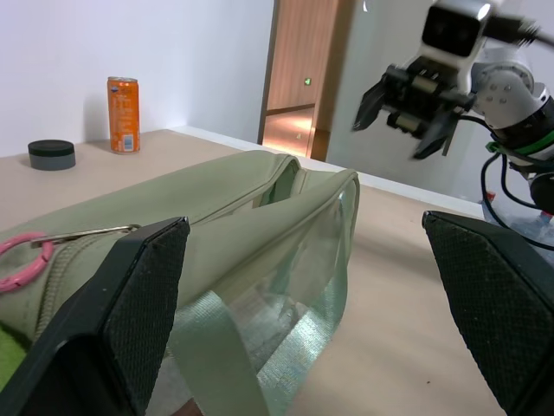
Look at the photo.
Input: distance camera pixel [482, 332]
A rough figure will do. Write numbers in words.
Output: three inches
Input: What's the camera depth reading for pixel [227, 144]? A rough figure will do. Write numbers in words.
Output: thirty-two inches
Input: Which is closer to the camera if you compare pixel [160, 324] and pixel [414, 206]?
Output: pixel [160, 324]
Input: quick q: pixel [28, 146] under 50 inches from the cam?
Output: yes
